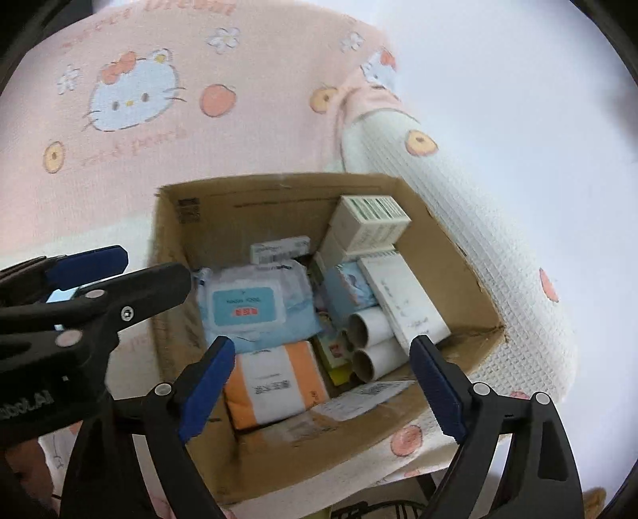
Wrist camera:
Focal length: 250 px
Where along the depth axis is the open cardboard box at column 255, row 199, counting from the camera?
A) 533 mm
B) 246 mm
B)
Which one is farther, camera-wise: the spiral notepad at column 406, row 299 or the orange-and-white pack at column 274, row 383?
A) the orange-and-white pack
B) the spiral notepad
B)
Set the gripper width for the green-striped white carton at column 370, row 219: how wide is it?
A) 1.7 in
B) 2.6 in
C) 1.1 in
B)
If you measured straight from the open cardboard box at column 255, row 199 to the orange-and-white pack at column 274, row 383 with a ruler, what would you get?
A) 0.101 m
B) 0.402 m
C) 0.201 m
C)
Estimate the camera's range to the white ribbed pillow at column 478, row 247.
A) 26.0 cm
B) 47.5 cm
A)
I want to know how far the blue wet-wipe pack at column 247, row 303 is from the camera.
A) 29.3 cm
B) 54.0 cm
A)
